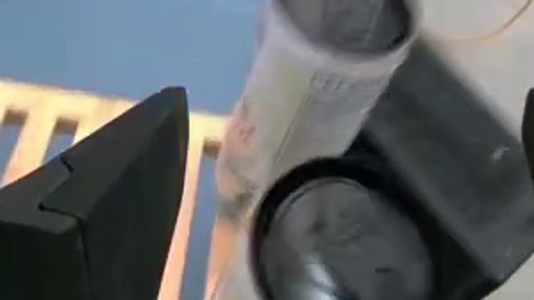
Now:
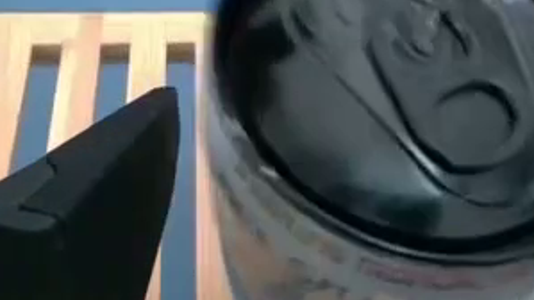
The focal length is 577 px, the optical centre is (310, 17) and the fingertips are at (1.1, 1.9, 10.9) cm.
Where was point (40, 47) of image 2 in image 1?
[63, 118]
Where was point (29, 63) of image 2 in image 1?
[53, 130]
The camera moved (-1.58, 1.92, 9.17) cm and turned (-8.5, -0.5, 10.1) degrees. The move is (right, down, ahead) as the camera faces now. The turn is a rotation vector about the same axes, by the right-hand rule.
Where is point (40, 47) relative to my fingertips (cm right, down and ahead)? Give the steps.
In image 1: (63, 118)
Lens distortion: small
With the camera's turn undone = (63, 118) rotated by (8.5, 0.5, -10.1) degrees = (87, 72)
Parallax in x = 87 − 40 = 47 px
Pixels from centre = 87 − 310 = -223 px
Depth = (focal length × move right − pixels from centre × move ahead) ÷ parallax = (577 × (-1.58) − (-223) × 9.17) ÷ 47 = (-911.66 − (-2044.91)) ÷ 47 = 1133.25 ÷ 47 = 24.1 cm
Right of the camera = (x − centre x) × depth ÷ focal length = (40 − 310) × 24.1 ÷ 577 = -11.3 cm
Down from the camera = (y − centre y) × depth ÷ focal length = (47 − 17) × 24.1 ÷ 577 = 1.3 cm
From the fingertips = (right, down, depth) − fingertips = (-11.3, 1.3, 24.1) − (1.1, 1.9, 10.9) = (-12.4, -0.6, 13.2) cm
Is that point where the fingertips would close? no
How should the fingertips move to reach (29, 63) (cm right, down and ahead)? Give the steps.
In image 1: (53, 130)
Lens distortion: small
With the camera's turn undone = (53, 130) rotated by (8.5, 0.5, -10.1) degrees = (81, 85)
Parallax in x = 81 − 29 = 52 px
Pixels from centre = 81 − 310 = -229 px
Depth = (focal length × move right − pixels from centre × move ahead) ÷ parallax = (577 × (-1.58) − (-229) × 9.17) ÷ 52 = (-911.66 − (-2099.93)) ÷ 52 = 1188.27 ÷ 52 = 22.9 cm
Right of the camera = (x − centre x) × depth ÷ focal length = (29 − 310) × 22.9 ÷ 577 = -11.2 cm
Down from the camera = (y − centre y) × depth ÷ focal length = (63 − 17) × 22.9 ÷ 577 = 1.8 cm
From the fingertips = (right, down, depth) − fingertips = (-11.2, 1.8, 22.9) − (1.1, 1.9, 10.9) = (-12.3, -0.1, 12.0) cm
Is that point where the fingertips would close? no
